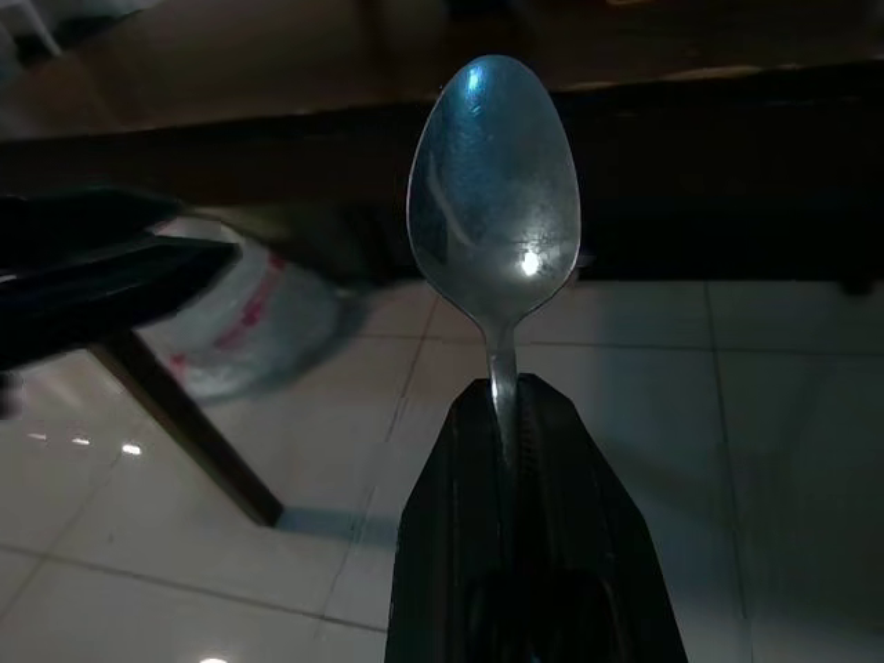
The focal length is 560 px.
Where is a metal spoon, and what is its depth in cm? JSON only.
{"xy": [493, 223], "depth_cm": 12.3}
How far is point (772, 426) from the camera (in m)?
0.854
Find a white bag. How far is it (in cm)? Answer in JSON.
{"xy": [249, 319], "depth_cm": 108.6}
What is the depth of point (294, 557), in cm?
85.2
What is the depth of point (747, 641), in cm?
68.3
